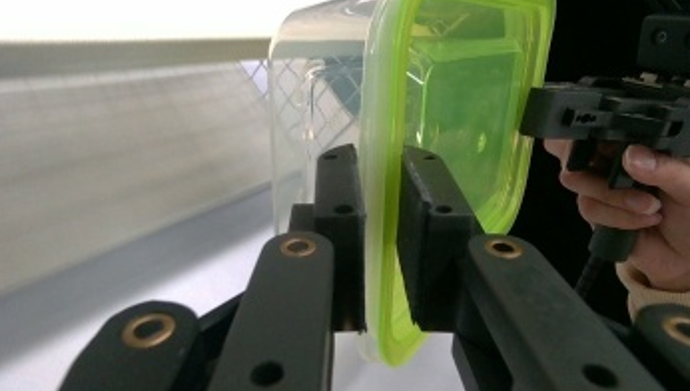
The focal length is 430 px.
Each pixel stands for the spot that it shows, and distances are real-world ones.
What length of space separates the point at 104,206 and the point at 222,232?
95mm

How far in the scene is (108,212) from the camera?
31.4 centimetres

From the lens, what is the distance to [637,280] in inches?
12.46

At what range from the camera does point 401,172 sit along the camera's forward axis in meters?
0.107

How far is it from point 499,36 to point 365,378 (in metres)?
0.313

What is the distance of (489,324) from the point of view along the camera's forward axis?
0.215 feet

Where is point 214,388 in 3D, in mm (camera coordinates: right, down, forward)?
(-14, 21, 48)

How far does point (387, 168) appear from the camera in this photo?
10.7cm

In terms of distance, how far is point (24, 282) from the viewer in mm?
263

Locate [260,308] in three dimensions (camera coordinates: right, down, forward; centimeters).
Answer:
(-1.2, 1.6, 6.1)

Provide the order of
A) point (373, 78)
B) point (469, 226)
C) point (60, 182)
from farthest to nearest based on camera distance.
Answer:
1. point (60, 182)
2. point (373, 78)
3. point (469, 226)

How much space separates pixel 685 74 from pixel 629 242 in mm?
108

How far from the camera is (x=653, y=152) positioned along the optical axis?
0.744 feet

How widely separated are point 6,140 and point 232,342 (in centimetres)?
32.7

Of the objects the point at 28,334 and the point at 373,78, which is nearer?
the point at 373,78

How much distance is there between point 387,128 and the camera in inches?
4.12

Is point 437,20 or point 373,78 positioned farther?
point 437,20

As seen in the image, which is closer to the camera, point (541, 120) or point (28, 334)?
point (541, 120)

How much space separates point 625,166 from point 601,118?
0.122 feet

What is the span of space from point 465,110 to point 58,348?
0.891 ft

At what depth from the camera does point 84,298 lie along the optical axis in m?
0.283

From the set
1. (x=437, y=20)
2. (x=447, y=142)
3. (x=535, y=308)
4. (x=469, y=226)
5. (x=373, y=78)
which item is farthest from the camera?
(x=447, y=142)

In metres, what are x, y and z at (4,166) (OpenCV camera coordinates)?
(-0.225, -0.019, 0.285)
